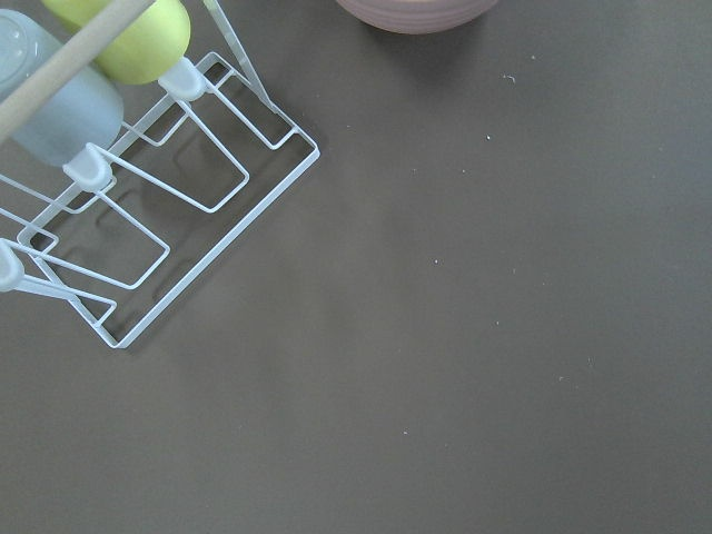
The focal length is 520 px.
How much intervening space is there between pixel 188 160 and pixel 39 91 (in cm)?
17.4

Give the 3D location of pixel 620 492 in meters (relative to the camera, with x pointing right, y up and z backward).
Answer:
(0.188, -0.159, -0.368)

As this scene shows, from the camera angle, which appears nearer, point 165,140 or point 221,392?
point 221,392

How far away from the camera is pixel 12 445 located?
412 millimetres

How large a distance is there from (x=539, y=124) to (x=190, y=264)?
1.001ft

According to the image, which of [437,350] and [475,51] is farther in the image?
[475,51]

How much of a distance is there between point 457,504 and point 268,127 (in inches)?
13.06

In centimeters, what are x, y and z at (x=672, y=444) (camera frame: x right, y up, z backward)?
(22.7, -12.5, -37.0)

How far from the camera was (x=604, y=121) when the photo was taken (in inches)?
16.31

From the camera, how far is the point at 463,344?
395mm

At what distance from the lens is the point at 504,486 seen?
0.376 meters

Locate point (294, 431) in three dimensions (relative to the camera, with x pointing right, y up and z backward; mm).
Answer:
(-47, -123, -395)

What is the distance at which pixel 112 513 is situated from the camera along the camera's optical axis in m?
0.396

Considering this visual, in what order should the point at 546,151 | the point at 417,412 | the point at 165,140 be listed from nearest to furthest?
the point at 417,412 < the point at 546,151 < the point at 165,140

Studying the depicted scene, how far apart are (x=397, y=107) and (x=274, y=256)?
161mm

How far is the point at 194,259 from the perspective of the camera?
424 millimetres

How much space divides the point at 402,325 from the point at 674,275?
0.209 m

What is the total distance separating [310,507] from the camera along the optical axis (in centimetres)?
38.4

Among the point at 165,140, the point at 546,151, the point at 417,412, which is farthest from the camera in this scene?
the point at 165,140

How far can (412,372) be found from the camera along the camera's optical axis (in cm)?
39.4

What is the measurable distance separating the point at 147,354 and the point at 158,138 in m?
0.183

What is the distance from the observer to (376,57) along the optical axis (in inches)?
17.35

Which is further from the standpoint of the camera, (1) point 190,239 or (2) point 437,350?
(1) point 190,239
